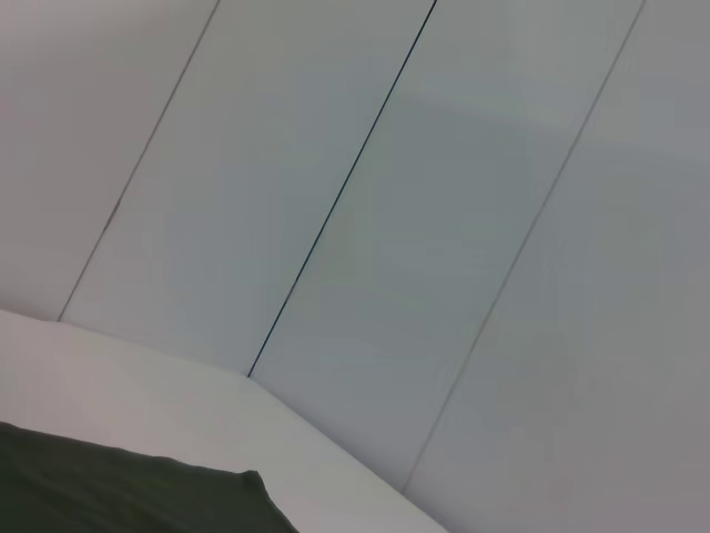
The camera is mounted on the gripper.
Is it the case that the pale panelled wall at 389,223 is closer to the camera than the spot at pixel 698,40? Yes or no?

No.

what depth is the spot at pixel 708,62 at
Use inches.

38.8 inches.

For this image, determine the depth of the spot at pixel 678,375. Use inches.

34.8 inches.

